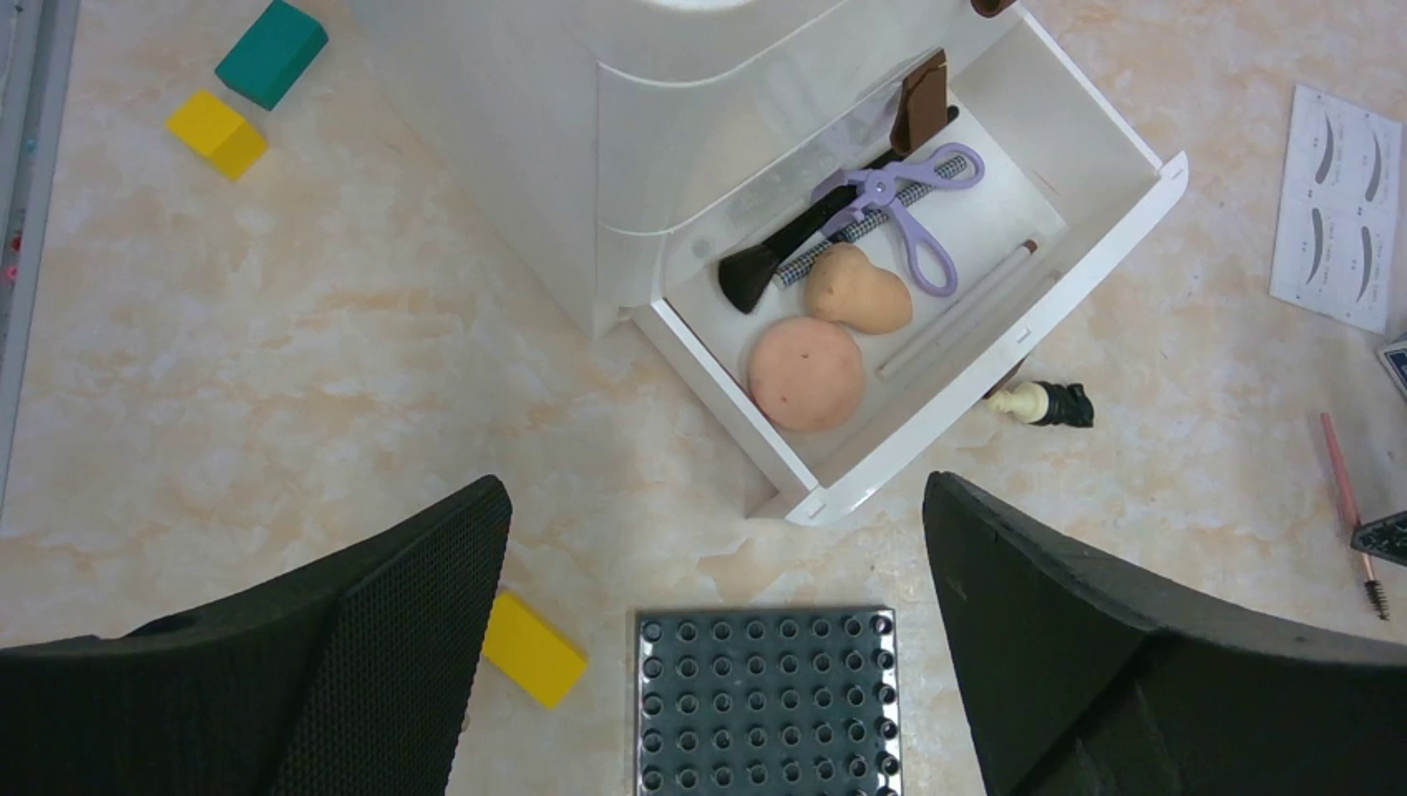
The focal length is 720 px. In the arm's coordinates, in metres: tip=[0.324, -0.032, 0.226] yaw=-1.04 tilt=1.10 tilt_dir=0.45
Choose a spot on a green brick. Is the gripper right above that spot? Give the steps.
Green brick: pixel (269, 50)
Spot straight below the gripper: (648, 533)
Gap right in the picture ≈ -0.193 m
Gap up in the picture ≈ 0.227 m
Picture right, in the arm's axes = (cos(yaw), sin(yaw)) = (cos(-1.04), sin(-1.04)) = (0.506, -0.862)
Picture up, in the arm's axes = (-sin(yaw), cos(yaw)) = (0.862, 0.506)
Move = gap right × picture right + gap up × picture up = -0.193 × (0.506, -0.862) + 0.227 × (0.862, 0.506) = (0.098, 0.281) m
New position = tip + move = (0.324, -0.032) + (0.098, 0.281) = (0.422, 0.249) m
Length of the move = √(0.098² + 0.281²) = 0.298 m
Lined up (within 0.02 m)? 0.298 ≥ 0.02, so no
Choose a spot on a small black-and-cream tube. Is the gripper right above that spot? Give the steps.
Small black-and-cream tube: pixel (1044, 403)
Spot straight below the gripper: (648, 533)
Gap right in the picture ≈ 0.200 m
Gap up in the picture ≈ 0.067 m
Picture right, in the arm's axes = (cos(yaw), sin(yaw)) = (cos(-1.04), sin(-1.04)) = (0.506, -0.862)
Picture up, in the arm's axes = (-sin(yaw), cos(yaw)) = (0.862, 0.506)
Move = gap right × picture right + gap up × picture up = 0.200 × (0.506, -0.862) + 0.067 × (0.862, 0.506) = (0.159, -0.138) m
New position = tip + move = (0.324, -0.032) + (0.159, -0.138) = (0.483, -0.170) m
Length of the move = √(0.159² + (-0.138)²) = 0.211 m
Lined up (within 0.02 m)? 0.211 ≥ 0.02, so no
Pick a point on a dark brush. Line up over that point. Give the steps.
Dark brush: pixel (798, 241)
Spot straight below the gripper: (648, 533)
Gap right in the picture ≈ 0.070 m
Gap up in the picture ≈ 0.145 m
Picture right, in the arm's axes = (cos(yaw), sin(yaw)) = (cos(-1.04), sin(-1.04)) = (0.506, -0.862)
Picture up, in the arm's axes = (-sin(yaw), cos(yaw)) = (0.862, 0.506)
Move = gap right × picture right + gap up × picture up = 0.070 × (0.506, -0.862) + 0.145 × (0.862, 0.506) = (0.160, 0.013) m
New position = tip + move = (0.324, -0.032) + (0.160, 0.013) = (0.484, -0.019) m
Length of the move = √(0.160² + 0.013²) = 0.161 m
Already lined up (within 0.02 m)? 0.161 ≥ 0.02, so no
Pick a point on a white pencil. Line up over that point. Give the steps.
White pencil: pixel (963, 305)
Spot straight below the gripper: (648, 533)
Gap right in the picture ≈ 0.165 m
Gap up in the picture ≈ 0.122 m
Picture right, in the arm's axes = (cos(yaw), sin(yaw)) = (cos(-1.04), sin(-1.04)) = (0.506, -0.862)
Picture up, in the arm's axes = (-sin(yaw), cos(yaw)) = (0.862, 0.506)
Move = gap right × picture right + gap up × picture up = 0.165 × (0.506, -0.862) + 0.122 × (0.862, 0.506) = (0.189, -0.080) m
New position = tip + move = (0.324, -0.032) + (0.189, -0.080) = (0.513, -0.112) m
Length of the move = √(0.189² + (-0.080)²) = 0.205 m
Already lined up (within 0.02 m)? 0.205 ≥ 0.02, so no
